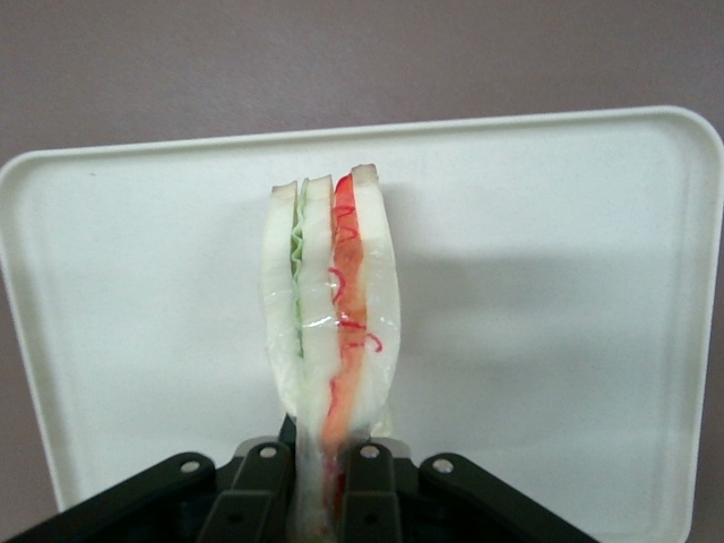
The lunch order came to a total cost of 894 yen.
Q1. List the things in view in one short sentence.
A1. There is a wrapped sandwich, a white tray, a black gripper and a plain brownish-grey surface.

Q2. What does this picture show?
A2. A black gripper holds a wrapped sandwich with green and red-orange fillings above a white tray.

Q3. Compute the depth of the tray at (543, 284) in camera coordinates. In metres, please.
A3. 0.238

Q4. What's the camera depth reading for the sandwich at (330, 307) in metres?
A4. 0.161

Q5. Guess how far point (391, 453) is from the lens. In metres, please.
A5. 0.126

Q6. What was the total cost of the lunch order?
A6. 894 yen

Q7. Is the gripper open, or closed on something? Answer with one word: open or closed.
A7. Closed

